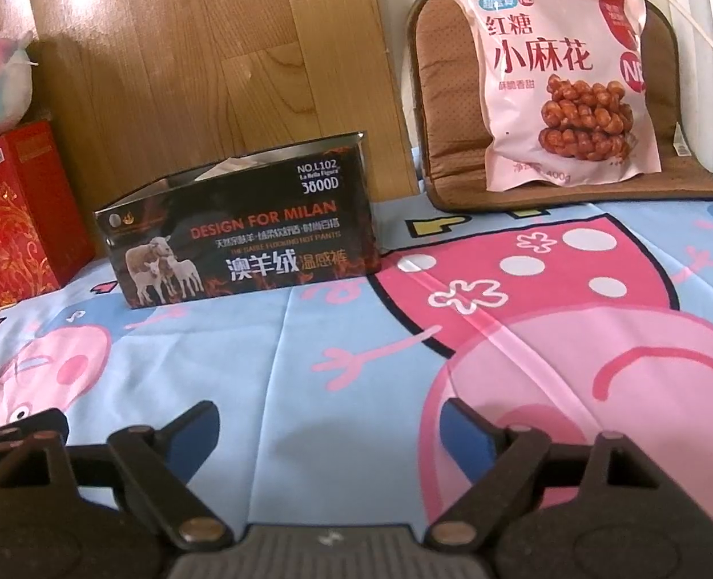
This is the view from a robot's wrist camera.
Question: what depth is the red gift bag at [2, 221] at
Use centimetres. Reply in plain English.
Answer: The distance from the camera to the red gift bag at [2, 221] comes out to 35.0 cm.

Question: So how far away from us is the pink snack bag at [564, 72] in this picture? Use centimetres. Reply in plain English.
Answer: The estimated depth of the pink snack bag at [564, 72] from the camera is 31.1 cm.

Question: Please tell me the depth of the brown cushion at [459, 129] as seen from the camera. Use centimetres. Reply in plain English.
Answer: The picture puts the brown cushion at [459, 129] at a depth of 42.7 cm.

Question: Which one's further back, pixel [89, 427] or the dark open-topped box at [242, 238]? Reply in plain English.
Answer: Checking pixel [89, 427] against the dark open-topped box at [242, 238], the farther from the camera turns out to be the dark open-topped box at [242, 238].

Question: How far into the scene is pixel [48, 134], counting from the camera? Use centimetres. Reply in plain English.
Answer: Relative to the camera, pixel [48, 134] sits at a depth of 38.9 cm.

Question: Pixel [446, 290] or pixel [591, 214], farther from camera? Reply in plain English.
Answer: Between pixel [446, 290] and pixel [591, 214], the greater distance from the camera belongs to pixel [591, 214].

